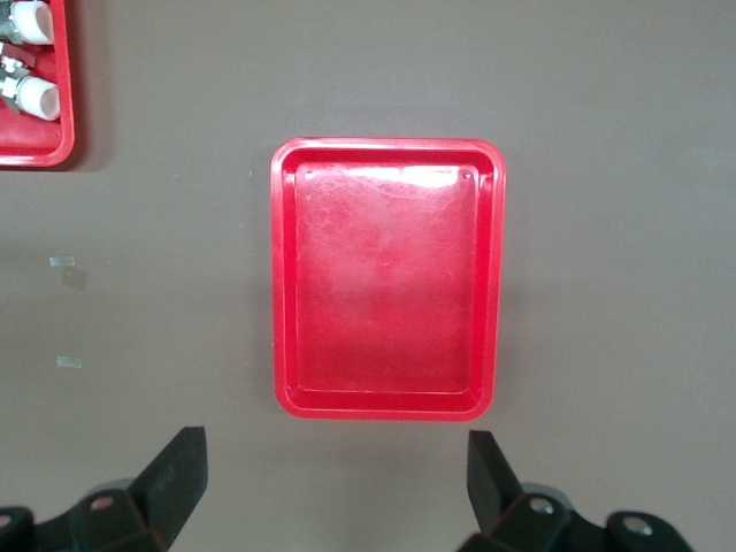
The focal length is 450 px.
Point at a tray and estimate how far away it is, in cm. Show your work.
Position in the image: (386, 224)
Opposite edges: (385, 418), (388, 139)
Span in the image = √((388 − 385)² + (418 − 139)²) = 279 px
True span ≈ 32.7 cm
Depth = focal length × true span ÷ span in the image = 450 × 32.7 ÷ 279 = 52.7 cm
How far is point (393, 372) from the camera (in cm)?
56.2
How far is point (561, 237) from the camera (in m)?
0.534
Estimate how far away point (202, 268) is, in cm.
55.0
